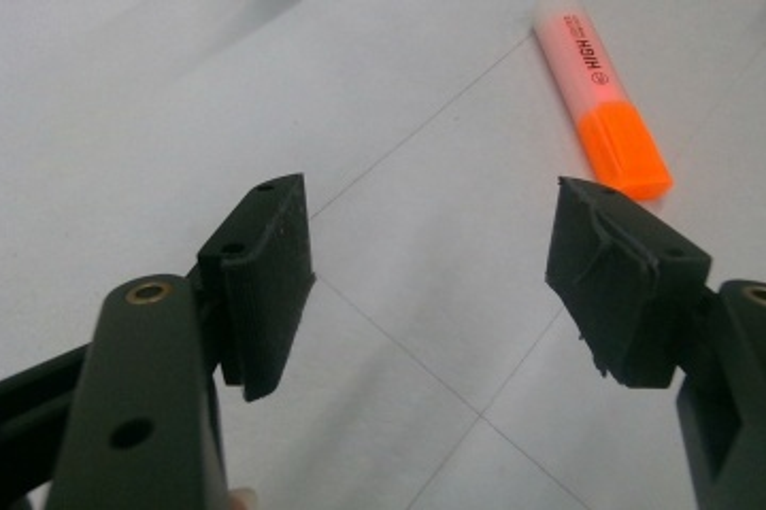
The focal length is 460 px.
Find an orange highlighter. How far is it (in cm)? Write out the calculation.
Position in the image: (613, 134)
Endpoints: (572, 111), (621, 86)
Span in the image = sqrt((621 - 572)**2 + (111 - 86)**2) = 55 px
Real span ~ 2.2 cm
Distance = focal length * real span / span in the image = 460 * 2.2 / 55 = 18.4 cm
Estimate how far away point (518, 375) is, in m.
0.147
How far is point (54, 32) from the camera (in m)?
0.232
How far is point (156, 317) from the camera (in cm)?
6.9
